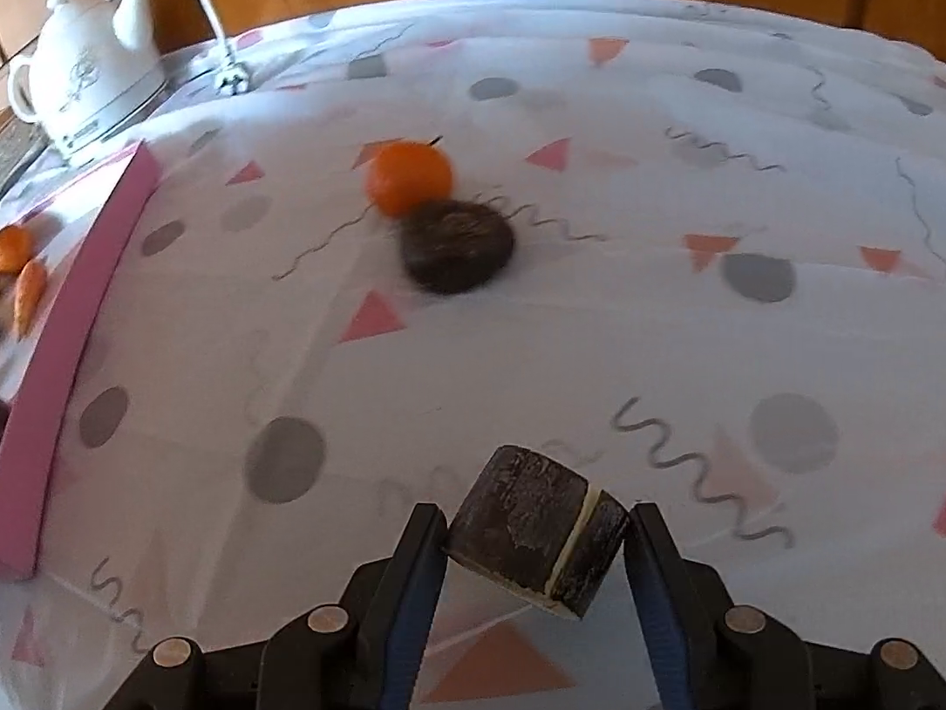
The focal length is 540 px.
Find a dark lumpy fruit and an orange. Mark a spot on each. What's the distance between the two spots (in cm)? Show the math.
Dark lumpy fruit: at (456, 247), depth ≈ 18.9 cm
Orange: at (407, 173), depth ≈ 20.8 cm
Difference across the image ≈ 4.5 cm
Depth difference = 20.8 - 18.9 = 1.9 cm
Total distance = √(difference across the image² + depth difference²) = √(4.5² + 1.9²) = 4.9 cm
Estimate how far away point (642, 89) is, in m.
0.282
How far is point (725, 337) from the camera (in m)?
0.179
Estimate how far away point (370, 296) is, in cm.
20.3
